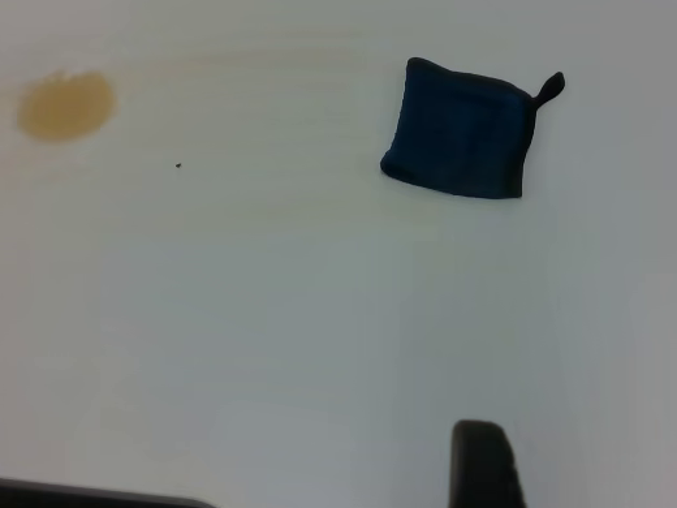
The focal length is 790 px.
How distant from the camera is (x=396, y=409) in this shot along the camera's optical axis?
0.50 metres

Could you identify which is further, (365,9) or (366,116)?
(365,9)

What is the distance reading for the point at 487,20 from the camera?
69.2cm

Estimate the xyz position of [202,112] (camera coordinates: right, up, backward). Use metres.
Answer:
(-0.109, 0.113, -0.637)

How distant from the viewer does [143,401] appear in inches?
19.86

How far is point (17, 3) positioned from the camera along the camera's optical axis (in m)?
0.71

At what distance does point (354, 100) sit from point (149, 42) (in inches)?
7.34

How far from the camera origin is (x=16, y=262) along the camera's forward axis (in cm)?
56.2

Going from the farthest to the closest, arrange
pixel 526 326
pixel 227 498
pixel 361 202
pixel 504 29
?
pixel 504 29 → pixel 361 202 → pixel 526 326 → pixel 227 498

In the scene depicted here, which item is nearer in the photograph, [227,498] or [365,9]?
[227,498]

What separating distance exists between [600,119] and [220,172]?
30.1cm

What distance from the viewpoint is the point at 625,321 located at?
53.2cm

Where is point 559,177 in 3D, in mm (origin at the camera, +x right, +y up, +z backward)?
(166, 57, -598)

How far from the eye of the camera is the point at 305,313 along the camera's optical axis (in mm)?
537

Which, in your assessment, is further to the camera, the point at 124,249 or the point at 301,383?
the point at 124,249

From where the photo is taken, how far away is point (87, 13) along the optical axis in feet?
2.29

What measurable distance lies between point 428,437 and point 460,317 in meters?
0.09

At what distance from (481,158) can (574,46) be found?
0.498ft

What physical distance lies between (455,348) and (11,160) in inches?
14.32

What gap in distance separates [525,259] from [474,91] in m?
0.16

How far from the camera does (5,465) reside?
48.5cm

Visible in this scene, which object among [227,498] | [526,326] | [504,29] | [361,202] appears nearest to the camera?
[227,498]

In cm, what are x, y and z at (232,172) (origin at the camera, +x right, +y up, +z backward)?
(-8.1, 6.2, -60.4)
